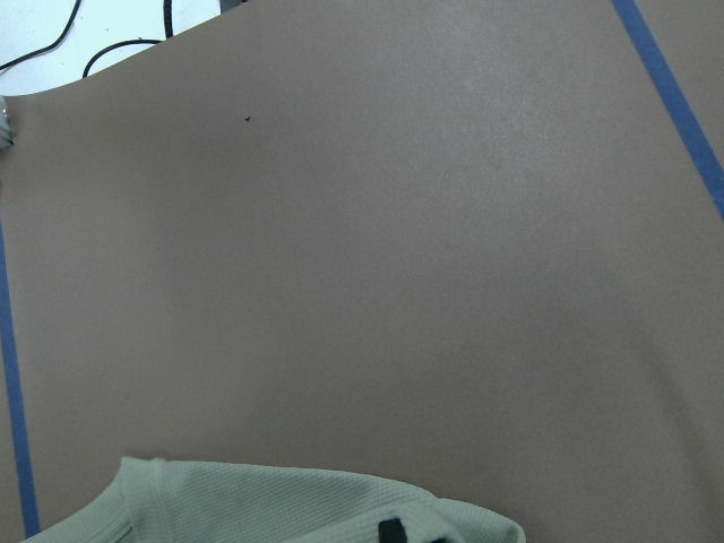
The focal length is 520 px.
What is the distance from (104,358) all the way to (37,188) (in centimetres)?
12.7

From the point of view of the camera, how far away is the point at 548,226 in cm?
26.4

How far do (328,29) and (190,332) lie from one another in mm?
198

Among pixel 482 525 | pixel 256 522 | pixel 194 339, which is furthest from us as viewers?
pixel 194 339

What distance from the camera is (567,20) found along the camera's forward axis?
0.933ft

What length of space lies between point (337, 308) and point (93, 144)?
0.20m

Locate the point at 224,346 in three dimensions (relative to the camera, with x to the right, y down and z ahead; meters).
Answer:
(-0.077, 0.043, 0.290)

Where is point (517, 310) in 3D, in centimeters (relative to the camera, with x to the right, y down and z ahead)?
(7.6, 2.0, 25.9)

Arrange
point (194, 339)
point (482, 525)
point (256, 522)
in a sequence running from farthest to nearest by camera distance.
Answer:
point (194, 339) → point (256, 522) → point (482, 525)

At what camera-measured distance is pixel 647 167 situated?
0.849ft

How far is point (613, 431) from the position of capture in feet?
0.78

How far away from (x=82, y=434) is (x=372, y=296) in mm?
185

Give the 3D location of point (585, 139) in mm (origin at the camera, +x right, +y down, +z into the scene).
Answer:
(114, -67, 269)

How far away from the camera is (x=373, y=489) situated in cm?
25.0

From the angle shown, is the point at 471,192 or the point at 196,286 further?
the point at 196,286

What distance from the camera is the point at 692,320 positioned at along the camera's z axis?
0.24 meters

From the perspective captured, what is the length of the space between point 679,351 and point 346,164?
7.51 inches

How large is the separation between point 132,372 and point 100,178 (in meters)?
0.13

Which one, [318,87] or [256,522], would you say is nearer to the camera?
[256,522]

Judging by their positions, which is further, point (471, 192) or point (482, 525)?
point (471, 192)

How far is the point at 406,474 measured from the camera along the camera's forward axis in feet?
0.83

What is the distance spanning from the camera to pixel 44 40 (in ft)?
1.67

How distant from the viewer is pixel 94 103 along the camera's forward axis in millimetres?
346
